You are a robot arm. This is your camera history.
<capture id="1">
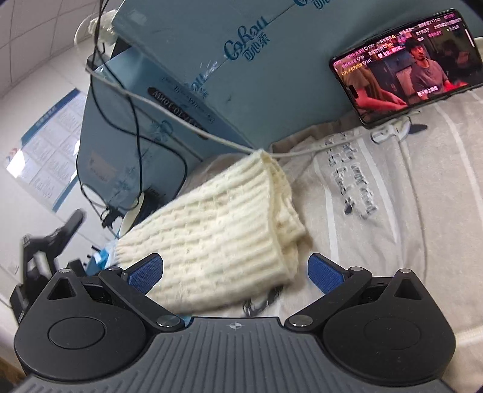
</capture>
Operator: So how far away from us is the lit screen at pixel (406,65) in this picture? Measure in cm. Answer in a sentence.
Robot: The lit screen at pixel (406,65) sits about 12.7 cm away.
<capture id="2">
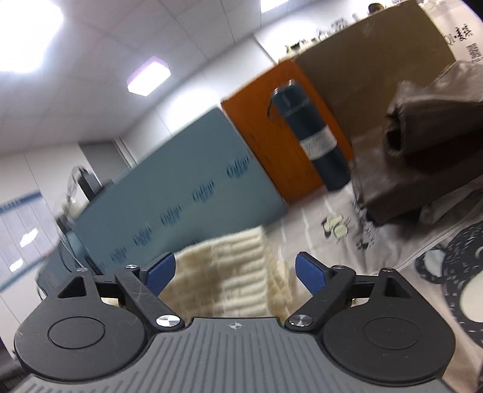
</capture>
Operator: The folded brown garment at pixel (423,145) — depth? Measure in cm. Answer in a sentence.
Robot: The camera is 13.2 cm from the folded brown garment at pixel (423,145).
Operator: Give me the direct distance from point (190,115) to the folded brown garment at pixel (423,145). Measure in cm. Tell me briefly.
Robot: Somewhere around 406.8 cm.
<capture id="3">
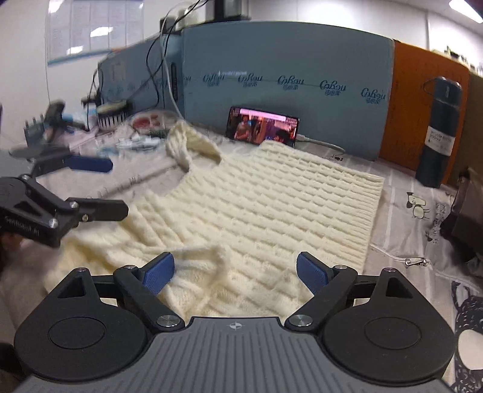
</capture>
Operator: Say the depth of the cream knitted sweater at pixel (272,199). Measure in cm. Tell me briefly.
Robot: Somewhere near 25.2 cm.
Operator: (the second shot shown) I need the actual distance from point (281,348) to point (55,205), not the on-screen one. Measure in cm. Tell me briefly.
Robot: Around 314.2 cm, point to point.
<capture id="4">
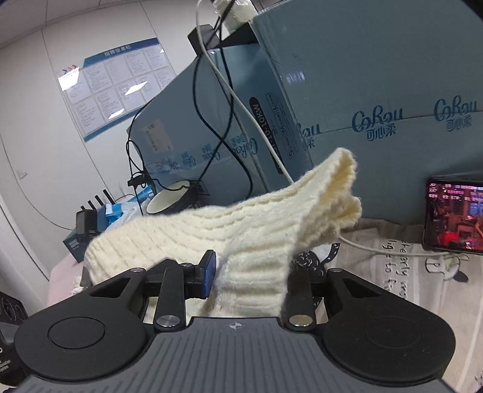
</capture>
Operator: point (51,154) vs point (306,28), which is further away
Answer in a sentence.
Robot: My answer is point (51,154).
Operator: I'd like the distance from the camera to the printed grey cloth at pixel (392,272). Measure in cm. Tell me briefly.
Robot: 16.2 cm, roughly.
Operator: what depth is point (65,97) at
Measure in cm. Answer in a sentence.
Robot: The depth is 142.2 cm.
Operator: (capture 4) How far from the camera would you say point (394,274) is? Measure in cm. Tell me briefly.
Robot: About 15.9 cm from the camera.
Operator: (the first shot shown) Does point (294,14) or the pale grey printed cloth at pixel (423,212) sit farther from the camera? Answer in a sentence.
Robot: That would be point (294,14).
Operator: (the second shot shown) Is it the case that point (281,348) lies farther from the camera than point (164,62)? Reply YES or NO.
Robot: NO.
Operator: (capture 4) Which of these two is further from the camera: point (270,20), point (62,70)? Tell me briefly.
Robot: Probably point (62,70).
